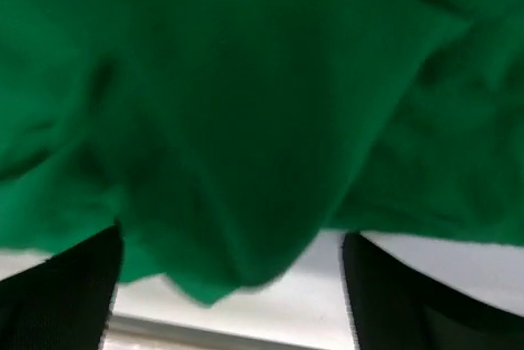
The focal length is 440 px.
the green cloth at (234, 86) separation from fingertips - 6.2cm
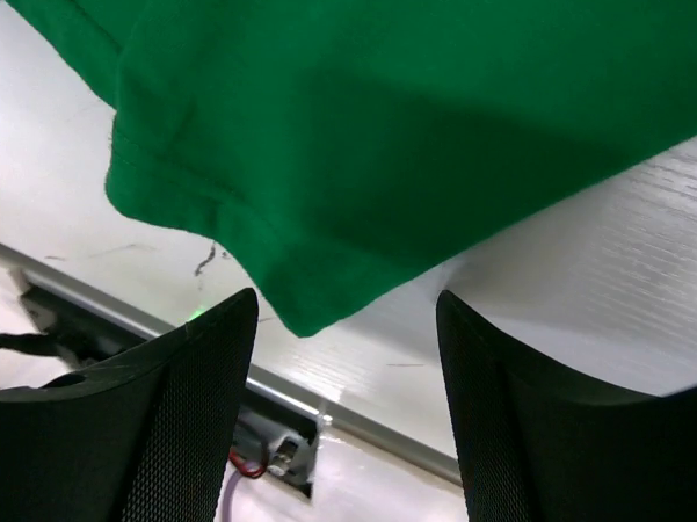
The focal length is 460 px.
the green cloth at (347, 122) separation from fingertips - 5.9cm
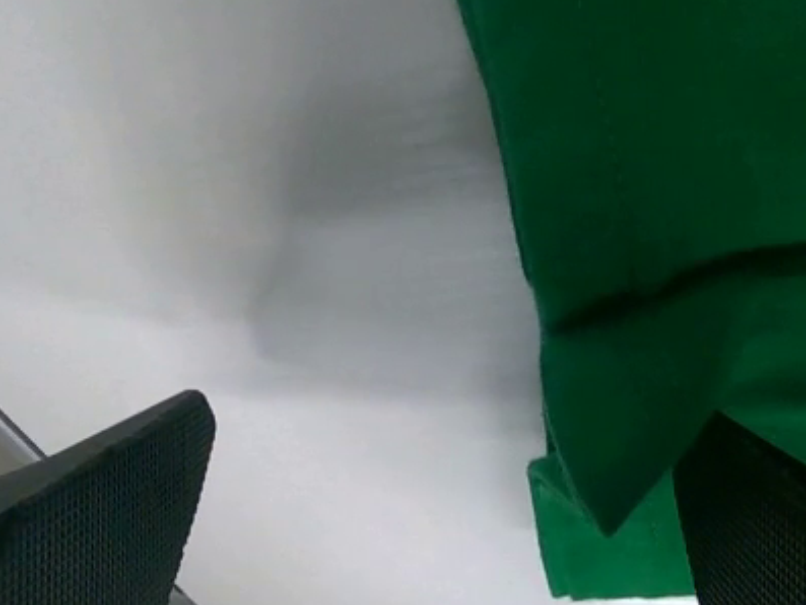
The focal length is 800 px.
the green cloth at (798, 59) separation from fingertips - 8.5cm
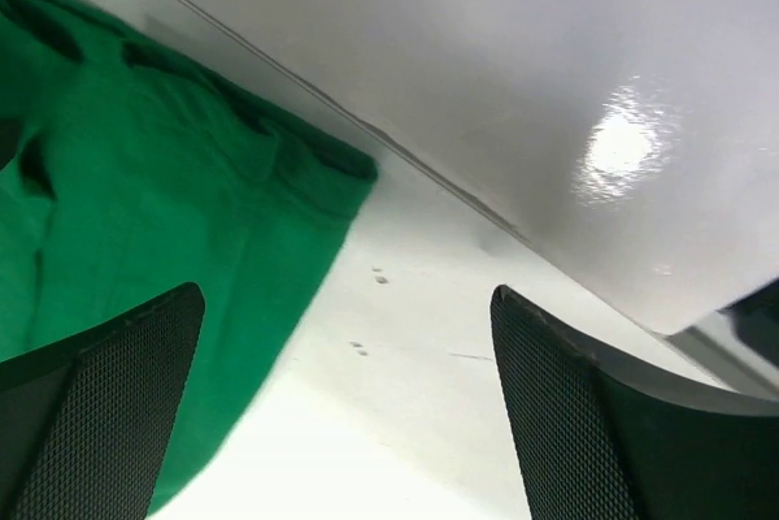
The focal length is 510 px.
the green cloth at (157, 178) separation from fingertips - 7.3cm
